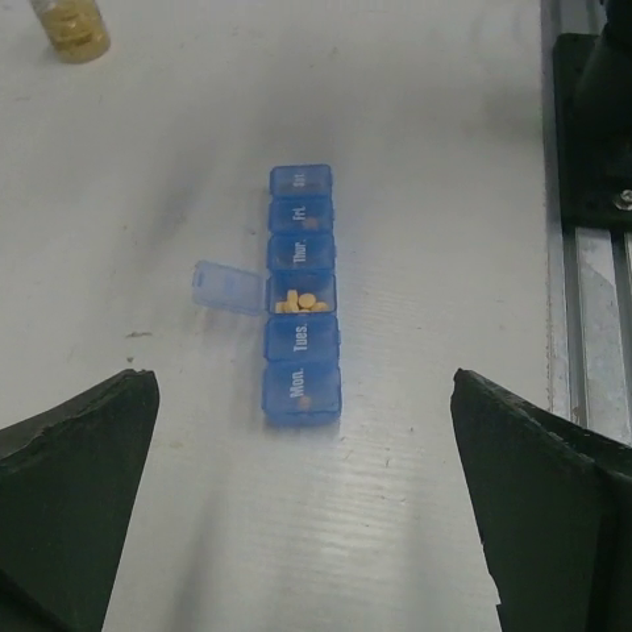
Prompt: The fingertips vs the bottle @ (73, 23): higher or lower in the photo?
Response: lower

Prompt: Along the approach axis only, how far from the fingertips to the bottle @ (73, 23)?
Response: approx. 14.5 in

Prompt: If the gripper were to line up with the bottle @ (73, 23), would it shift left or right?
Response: left

